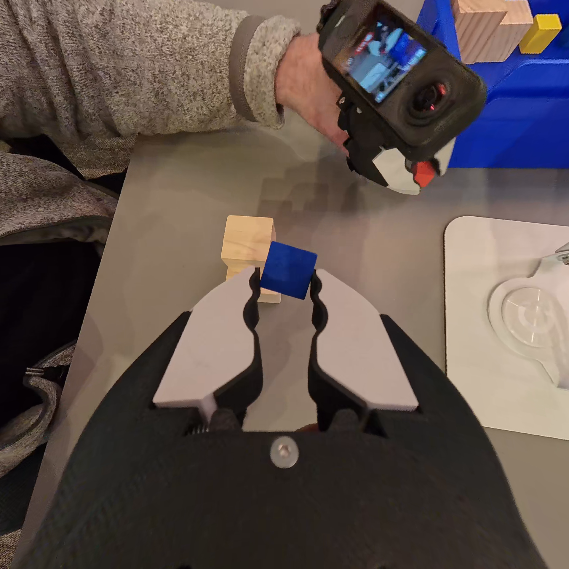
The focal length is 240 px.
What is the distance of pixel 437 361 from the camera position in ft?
0.823

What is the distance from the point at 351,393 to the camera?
66 mm

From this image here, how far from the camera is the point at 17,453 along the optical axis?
0.213 m

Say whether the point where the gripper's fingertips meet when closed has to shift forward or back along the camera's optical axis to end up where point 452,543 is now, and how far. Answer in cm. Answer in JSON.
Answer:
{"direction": "back", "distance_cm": 10.6}

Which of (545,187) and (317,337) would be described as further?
(545,187)

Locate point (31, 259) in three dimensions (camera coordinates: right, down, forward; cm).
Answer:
(-28.5, -2.9, 26.9)

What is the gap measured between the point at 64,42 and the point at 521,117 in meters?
0.446

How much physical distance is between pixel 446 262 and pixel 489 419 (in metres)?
0.162

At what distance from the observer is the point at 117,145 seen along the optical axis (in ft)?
4.224

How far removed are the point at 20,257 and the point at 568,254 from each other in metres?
0.580

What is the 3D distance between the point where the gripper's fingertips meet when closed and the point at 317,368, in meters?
0.080

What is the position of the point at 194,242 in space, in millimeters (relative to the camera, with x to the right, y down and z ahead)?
(-110, -52, 292)

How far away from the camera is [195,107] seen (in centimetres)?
26.1

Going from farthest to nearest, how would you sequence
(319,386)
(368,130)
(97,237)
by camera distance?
1. (97,237)
2. (368,130)
3. (319,386)

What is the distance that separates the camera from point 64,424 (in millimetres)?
246

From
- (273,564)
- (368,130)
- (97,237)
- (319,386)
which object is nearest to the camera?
(273,564)

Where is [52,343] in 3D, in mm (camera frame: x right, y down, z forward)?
(-277, 70, 285)

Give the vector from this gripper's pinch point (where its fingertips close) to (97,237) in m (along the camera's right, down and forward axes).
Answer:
(-0.252, -0.056, 0.177)

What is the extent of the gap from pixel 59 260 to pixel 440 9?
52.9cm

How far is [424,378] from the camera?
7.0 cm

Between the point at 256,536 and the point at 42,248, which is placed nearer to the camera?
the point at 256,536

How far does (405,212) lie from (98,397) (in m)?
0.405

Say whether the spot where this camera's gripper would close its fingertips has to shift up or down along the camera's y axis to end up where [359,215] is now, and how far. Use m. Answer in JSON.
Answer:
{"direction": "up", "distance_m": 0.077}

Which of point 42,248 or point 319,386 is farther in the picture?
point 42,248

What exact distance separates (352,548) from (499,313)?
305mm

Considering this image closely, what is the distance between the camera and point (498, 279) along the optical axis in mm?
266

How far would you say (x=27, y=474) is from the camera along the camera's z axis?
0.873ft
